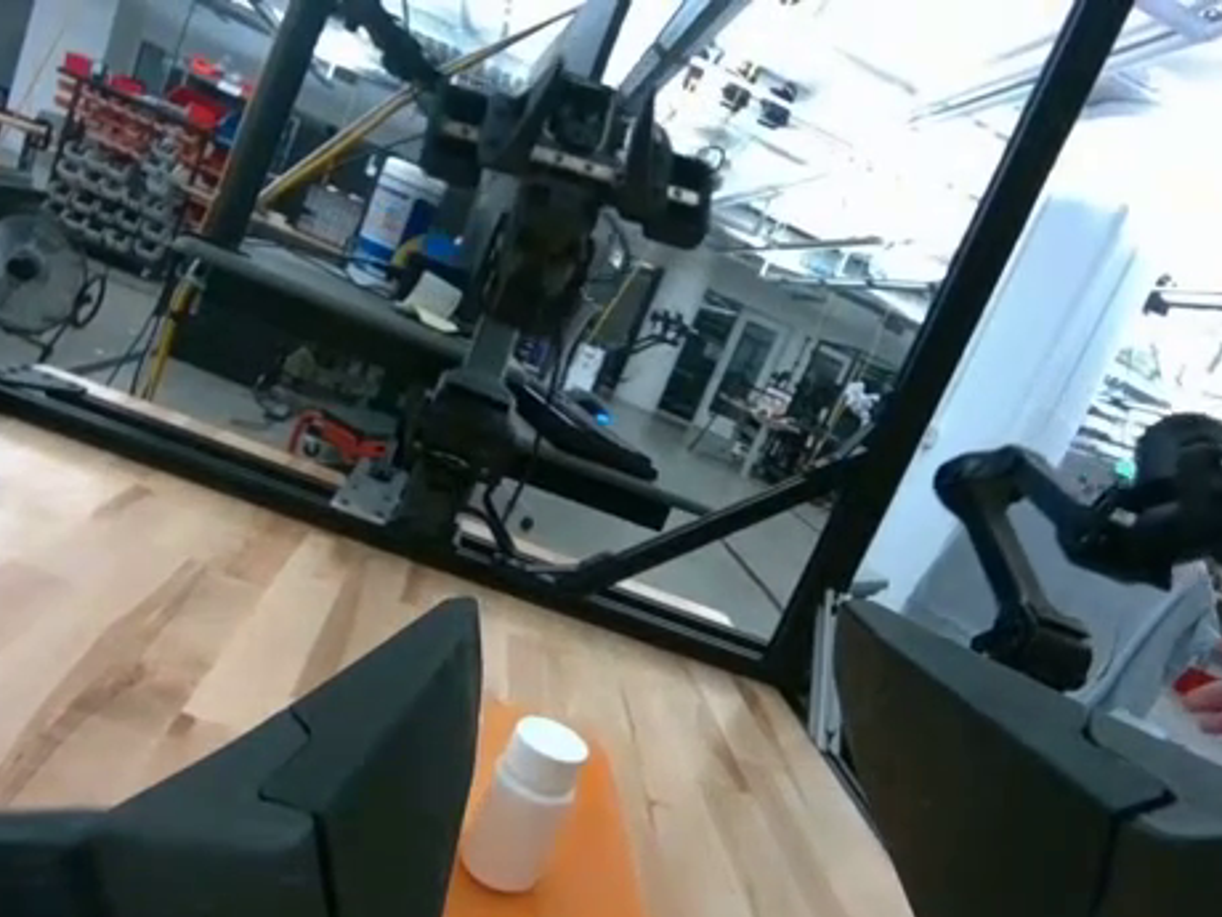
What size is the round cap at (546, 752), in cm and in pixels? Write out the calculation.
True size ≈ 3.4 cm
Edges: (529, 787), (561, 723)
Apparent size = √((561 - 529)² + (787 - 723)²) = 72 px
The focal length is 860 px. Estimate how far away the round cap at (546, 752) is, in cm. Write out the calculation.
Distance from the camera = focal length · true size / apparent size = 860 · 3.4 / 72 = 40.6 cm
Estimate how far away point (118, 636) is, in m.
0.463
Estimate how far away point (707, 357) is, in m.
4.819
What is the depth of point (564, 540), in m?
0.923
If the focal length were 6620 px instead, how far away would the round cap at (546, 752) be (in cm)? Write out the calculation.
Distance from the camera = focal length · true size / apparent size = 6620 · 3.4 / 72 = 312.6 cm
